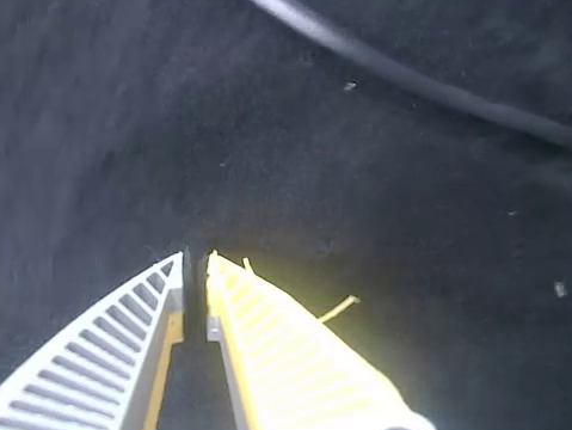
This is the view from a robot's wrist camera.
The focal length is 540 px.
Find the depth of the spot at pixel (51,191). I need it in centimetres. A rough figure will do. 12
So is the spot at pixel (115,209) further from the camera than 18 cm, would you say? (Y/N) N
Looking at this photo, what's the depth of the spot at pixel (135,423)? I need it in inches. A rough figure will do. 3
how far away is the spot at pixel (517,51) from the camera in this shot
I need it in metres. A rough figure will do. 0.12
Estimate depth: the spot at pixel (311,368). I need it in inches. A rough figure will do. 3
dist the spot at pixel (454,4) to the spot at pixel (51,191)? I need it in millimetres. 98
